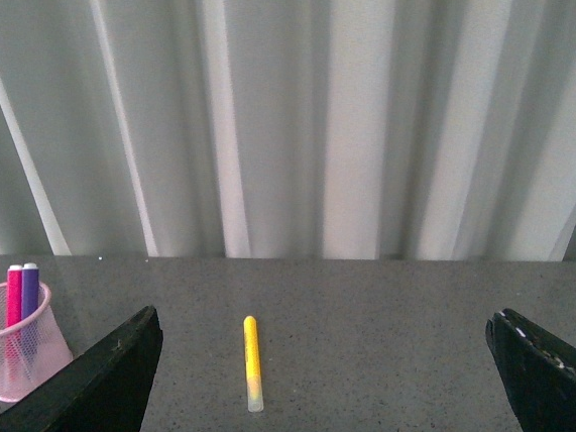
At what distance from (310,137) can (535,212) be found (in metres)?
0.360

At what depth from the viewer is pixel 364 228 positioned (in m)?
0.627

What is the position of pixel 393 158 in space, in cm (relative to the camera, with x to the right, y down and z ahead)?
(16.0, -8.6, 61.1)

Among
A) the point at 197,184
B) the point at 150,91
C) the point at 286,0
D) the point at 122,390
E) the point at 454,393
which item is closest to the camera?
the point at 122,390

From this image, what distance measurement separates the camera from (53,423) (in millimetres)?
62

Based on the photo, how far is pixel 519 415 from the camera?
87 mm

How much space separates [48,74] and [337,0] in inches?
15.66

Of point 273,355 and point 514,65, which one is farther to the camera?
point 514,65

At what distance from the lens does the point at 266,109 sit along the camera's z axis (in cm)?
55.9

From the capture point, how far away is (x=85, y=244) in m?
0.680

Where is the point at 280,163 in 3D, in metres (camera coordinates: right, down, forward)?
(-0.011, -0.078, 0.602)

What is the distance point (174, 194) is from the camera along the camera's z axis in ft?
2.095

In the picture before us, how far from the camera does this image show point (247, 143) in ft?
1.872

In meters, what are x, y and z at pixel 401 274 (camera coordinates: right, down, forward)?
(0.175, 0.089, 0.615)

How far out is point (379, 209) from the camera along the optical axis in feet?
2.018

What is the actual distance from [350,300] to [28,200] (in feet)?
1.836

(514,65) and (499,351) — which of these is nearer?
(499,351)

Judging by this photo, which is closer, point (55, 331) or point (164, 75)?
point (55, 331)

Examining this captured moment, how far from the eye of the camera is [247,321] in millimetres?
503

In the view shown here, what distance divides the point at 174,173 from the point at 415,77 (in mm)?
381

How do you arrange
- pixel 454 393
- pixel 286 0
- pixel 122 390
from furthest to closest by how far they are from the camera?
pixel 286 0, pixel 454 393, pixel 122 390

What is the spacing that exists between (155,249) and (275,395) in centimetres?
35.2

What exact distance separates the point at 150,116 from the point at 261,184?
18.4 cm
